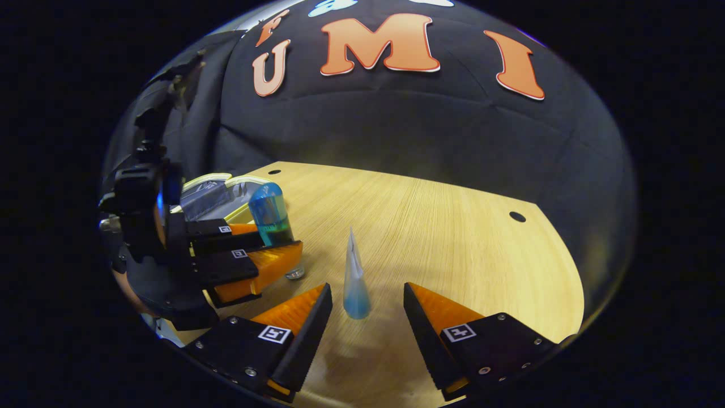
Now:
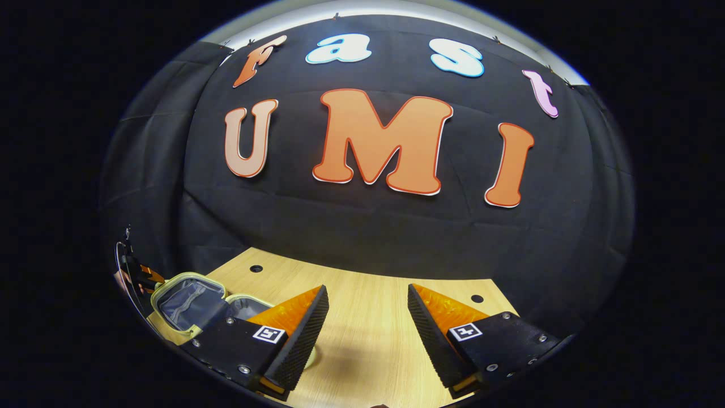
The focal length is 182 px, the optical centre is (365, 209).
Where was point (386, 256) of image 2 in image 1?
[400, 145]
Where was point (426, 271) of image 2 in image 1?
[452, 173]
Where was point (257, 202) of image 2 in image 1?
[280, 113]
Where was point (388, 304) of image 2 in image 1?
[397, 196]
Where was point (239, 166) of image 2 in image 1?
[264, 88]
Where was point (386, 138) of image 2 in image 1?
[377, 38]
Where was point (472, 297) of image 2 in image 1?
[511, 213]
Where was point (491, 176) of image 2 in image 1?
[496, 63]
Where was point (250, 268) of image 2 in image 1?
[269, 172]
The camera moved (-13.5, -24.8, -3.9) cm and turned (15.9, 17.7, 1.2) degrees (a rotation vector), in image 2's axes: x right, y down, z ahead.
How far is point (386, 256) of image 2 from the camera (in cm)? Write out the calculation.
Same point in image 1: (400, 145)
Lens distortion: too large to triangulate
Depth by eye ≈ 59.8 cm
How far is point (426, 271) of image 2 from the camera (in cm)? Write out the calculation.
Same point in image 1: (452, 173)
Lens distortion: too large to triangulate
Depth by eye ≈ 60.7 cm
